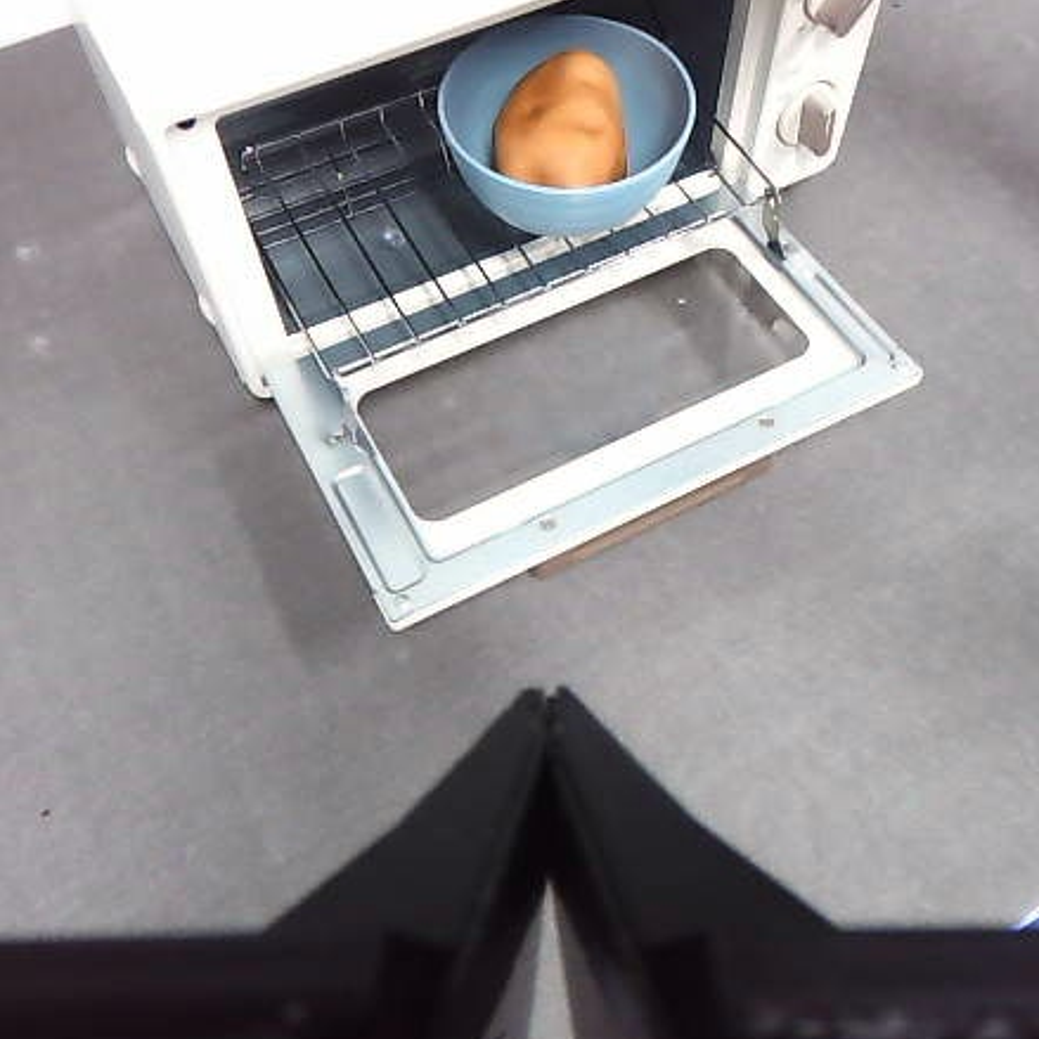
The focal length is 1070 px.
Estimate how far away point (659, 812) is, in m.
0.10
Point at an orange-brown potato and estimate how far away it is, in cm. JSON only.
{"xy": [562, 138], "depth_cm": 51.6}
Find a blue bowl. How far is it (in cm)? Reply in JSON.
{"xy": [488, 69], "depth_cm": 54.5}
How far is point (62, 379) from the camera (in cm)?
58.8
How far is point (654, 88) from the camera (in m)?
0.54
